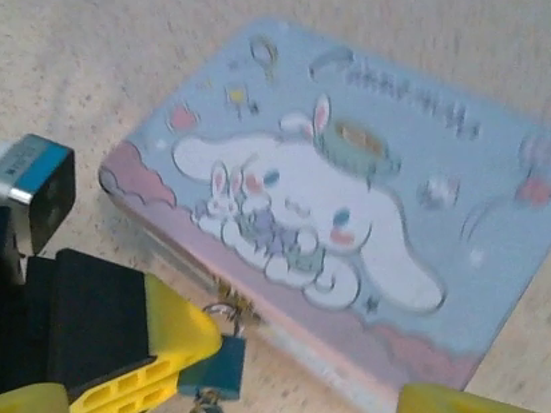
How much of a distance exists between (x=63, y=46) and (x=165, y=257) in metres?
0.221

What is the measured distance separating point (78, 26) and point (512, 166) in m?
0.348

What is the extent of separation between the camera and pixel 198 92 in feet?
0.832

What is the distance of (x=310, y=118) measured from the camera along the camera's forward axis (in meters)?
0.239

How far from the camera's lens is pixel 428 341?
184mm

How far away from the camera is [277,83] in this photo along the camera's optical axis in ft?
0.825

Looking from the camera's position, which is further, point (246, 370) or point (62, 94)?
point (62, 94)

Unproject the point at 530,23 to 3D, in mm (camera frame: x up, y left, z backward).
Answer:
(118, -164, -356)

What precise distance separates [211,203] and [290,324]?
0.062m

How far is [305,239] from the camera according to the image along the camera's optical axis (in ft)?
0.685

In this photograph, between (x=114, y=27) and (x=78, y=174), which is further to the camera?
(x=114, y=27)

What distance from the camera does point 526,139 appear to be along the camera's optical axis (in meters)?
0.221

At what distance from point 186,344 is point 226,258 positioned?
38mm

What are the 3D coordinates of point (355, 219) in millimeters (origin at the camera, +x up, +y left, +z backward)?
(-5, -31, -211)

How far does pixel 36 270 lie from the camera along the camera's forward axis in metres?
0.190

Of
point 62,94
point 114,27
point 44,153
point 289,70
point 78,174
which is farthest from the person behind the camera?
point 114,27

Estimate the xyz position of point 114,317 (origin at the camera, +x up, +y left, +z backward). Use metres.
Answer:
(-0.040, 0.058, -0.182)

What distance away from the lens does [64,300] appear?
0.179 m

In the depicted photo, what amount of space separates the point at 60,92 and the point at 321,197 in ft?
0.829

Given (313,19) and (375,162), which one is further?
(313,19)

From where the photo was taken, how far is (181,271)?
0.948ft

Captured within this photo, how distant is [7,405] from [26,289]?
0.385ft

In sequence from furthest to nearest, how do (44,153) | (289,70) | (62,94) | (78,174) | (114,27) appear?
(114,27) → (62,94) → (78,174) → (289,70) → (44,153)
